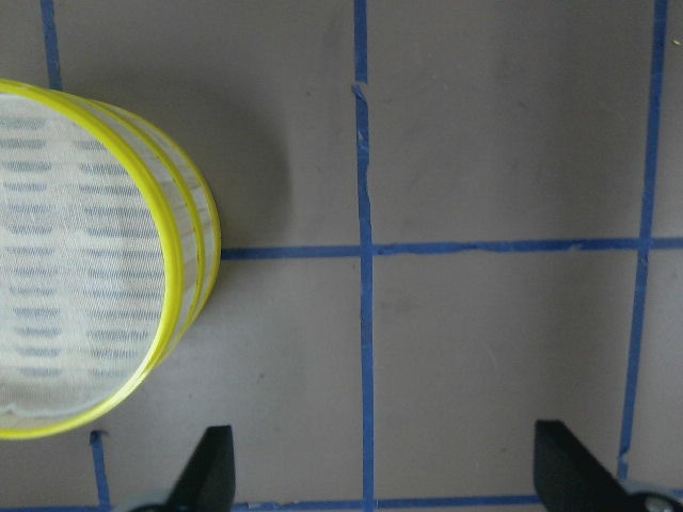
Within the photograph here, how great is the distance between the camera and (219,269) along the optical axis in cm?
42.0

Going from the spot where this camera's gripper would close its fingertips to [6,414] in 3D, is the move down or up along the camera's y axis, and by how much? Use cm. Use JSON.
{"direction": "down", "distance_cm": 4.8}

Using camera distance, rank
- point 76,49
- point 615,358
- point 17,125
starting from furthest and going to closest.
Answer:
1. point 615,358
2. point 76,49
3. point 17,125

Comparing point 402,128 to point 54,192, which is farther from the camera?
point 402,128

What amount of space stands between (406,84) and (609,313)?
0.866 feet

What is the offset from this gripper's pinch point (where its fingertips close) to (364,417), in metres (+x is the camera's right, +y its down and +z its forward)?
(0.007, 0.089, 0.289)

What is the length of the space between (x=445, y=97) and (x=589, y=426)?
0.322m

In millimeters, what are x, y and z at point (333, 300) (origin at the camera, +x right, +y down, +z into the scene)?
(-9, 38, 428)

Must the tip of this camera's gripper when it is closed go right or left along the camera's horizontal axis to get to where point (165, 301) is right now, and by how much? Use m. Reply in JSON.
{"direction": "left", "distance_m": 0.117}

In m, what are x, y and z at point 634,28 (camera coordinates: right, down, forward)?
(0.229, -0.180, 0.389)

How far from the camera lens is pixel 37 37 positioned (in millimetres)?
386

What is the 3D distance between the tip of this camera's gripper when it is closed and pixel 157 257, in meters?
0.220

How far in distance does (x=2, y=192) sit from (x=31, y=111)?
5.8 centimetres

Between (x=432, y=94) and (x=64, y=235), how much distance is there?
11.36 inches

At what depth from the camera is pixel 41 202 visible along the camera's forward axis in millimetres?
320

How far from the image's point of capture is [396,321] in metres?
0.433

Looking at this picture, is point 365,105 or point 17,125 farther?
point 365,105

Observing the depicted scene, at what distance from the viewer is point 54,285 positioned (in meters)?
0.332

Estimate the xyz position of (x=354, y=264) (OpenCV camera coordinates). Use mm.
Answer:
(9, 7, 423)

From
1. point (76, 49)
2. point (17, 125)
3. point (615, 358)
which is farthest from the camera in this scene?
point (615, 358)

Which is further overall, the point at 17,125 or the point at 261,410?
the point at 261,410

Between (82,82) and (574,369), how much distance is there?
480 millimetres

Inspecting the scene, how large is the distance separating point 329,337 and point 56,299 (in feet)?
0.695

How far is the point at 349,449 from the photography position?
45.5 cm

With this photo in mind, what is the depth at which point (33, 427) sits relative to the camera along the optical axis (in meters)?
0.317

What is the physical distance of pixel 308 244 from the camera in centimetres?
41.9

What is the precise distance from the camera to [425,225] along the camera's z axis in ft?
1.369
